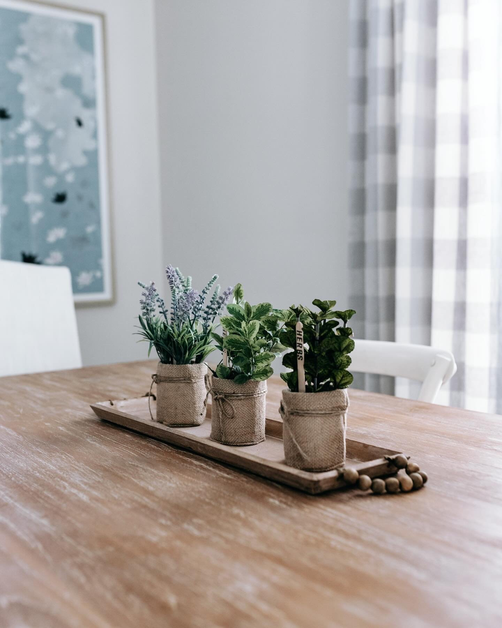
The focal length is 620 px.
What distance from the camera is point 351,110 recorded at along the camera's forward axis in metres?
2.23

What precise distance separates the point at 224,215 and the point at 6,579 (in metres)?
2.53

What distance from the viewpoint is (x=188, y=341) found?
0.96 m

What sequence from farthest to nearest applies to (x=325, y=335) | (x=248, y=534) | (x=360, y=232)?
(x=360, y=232)
(x=325, y=335)
(x=248, y=534)

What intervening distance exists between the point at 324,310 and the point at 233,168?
2242 mm

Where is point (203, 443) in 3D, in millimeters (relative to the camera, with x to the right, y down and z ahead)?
(-64, 174, 837)

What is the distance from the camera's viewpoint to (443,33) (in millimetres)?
1925

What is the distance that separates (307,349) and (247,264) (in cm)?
208

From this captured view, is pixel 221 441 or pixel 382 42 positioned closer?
pixel 221 441

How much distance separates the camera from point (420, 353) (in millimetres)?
1412

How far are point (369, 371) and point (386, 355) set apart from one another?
0.06 metres

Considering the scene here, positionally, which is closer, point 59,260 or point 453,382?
point 453,382

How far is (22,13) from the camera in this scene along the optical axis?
277cm

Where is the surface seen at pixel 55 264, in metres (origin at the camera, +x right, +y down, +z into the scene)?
(-0.91, -0.23, 2.89)

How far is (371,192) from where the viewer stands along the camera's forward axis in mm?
2162

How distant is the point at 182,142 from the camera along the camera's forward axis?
315cm

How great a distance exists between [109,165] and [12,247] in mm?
646

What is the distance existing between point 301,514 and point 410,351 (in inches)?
34.1

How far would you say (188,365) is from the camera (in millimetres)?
960

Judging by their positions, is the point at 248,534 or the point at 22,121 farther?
the point at 22,121

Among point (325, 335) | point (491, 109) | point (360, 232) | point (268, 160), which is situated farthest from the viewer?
point (268, 160)

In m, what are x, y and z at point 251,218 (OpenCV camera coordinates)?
(0.00, -0.43, 2.81)

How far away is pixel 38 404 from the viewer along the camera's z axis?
1259 mm
